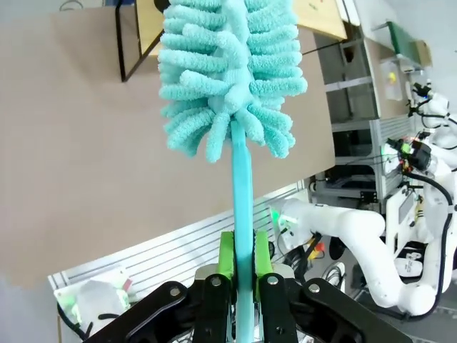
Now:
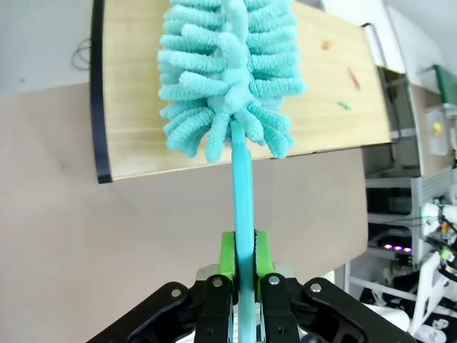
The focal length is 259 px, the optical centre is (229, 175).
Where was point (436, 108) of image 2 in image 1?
[390, 59]
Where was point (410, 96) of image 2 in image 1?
[365, 47]
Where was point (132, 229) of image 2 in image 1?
[144, 123]
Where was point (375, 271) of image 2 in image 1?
hidden
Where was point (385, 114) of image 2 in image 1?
[341, 21]
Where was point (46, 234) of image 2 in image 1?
[65, 130]
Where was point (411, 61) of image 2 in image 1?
[366, 17]
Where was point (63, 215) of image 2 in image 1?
[82, 111]
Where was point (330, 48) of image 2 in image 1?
out of view
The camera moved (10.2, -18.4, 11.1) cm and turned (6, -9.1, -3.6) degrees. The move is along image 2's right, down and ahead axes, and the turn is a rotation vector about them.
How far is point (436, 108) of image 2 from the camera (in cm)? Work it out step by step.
Match in image 1: (390, 59)
Lens distortion: too large to triangulate
Depth by eye ≈ 139.3 cm
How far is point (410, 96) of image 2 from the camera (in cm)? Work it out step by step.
Match in image 1: (365, 47)
Lens distortion: too large to triangulate
Depth by eye ≈ 128.4 cm
